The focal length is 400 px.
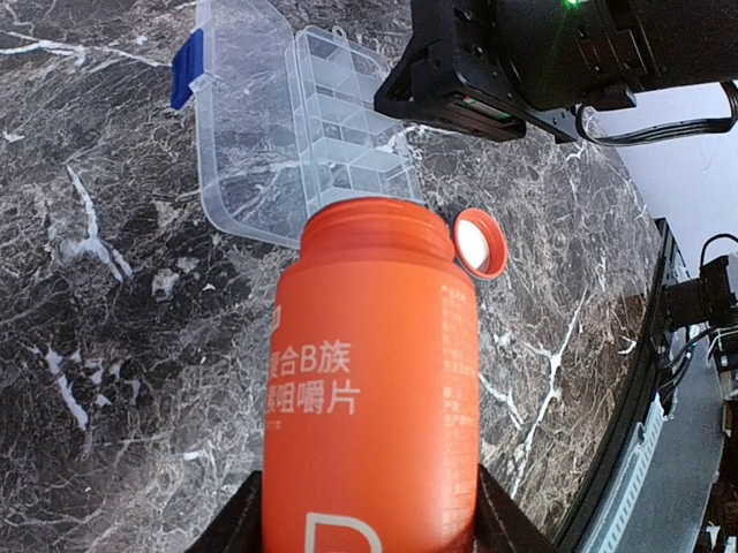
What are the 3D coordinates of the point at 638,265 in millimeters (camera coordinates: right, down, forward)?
(370, -17, 435)

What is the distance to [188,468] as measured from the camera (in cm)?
15.7

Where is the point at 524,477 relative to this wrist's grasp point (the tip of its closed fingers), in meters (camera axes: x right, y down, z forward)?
(0.120, 0.094, 0.159)

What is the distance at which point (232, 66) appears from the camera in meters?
0.220

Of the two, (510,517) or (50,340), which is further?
(50,340)

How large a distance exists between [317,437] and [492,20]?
157mm

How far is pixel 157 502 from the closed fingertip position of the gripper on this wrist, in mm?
119

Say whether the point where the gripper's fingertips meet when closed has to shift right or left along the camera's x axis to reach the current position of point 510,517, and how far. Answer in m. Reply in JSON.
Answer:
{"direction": "right", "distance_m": 0.028}

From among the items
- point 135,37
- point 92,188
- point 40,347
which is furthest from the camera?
point 135,37

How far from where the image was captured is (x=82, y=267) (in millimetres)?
155

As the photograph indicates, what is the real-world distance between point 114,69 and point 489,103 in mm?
208

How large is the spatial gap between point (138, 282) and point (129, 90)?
0.115 meters

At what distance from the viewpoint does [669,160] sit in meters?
0.504

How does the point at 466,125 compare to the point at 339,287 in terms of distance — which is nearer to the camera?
the point at 339,287

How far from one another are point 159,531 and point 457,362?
0.164m

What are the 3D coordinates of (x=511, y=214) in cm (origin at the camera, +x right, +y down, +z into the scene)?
(12.7, -5.3, 31.2)

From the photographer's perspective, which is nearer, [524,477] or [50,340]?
[50,340]

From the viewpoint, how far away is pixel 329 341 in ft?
0.246

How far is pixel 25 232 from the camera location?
143mm

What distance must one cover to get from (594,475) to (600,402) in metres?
0.071

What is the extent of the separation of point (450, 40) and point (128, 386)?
0.193m

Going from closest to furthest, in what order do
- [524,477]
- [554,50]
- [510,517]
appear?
[510,517] < [554,50] < [524,477]

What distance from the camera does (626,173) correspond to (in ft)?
1.645

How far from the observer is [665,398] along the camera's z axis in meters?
0.403

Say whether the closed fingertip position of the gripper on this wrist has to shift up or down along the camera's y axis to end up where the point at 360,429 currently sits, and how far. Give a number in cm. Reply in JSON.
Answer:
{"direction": "up", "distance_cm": 2.7}

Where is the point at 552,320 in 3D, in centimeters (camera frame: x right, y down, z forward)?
(16.4, 3.6, 30.6)

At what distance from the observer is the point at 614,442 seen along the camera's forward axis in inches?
12.61
